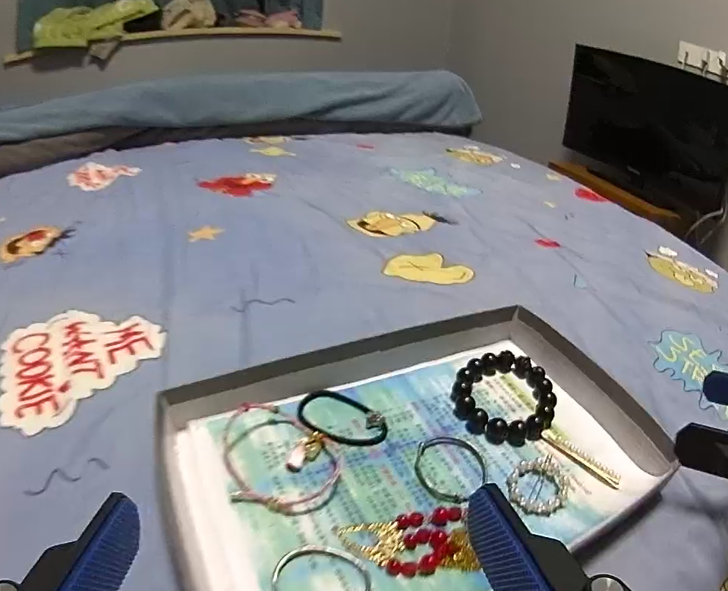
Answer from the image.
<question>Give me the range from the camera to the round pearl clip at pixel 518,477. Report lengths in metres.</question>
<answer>It's 0.267 metres away.</answer>
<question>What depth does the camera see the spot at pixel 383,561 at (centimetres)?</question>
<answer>Approximately 21.0 centimetres.</answer>
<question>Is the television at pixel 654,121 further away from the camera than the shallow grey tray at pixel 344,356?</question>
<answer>Yes.</answer>
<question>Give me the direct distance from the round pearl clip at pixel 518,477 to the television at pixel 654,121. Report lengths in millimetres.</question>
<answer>Estimated: 1567 millimetres.</answer>
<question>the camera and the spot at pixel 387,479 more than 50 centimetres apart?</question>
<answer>No.</answer>
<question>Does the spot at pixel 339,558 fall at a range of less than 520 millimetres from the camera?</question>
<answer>Yes.</answer>
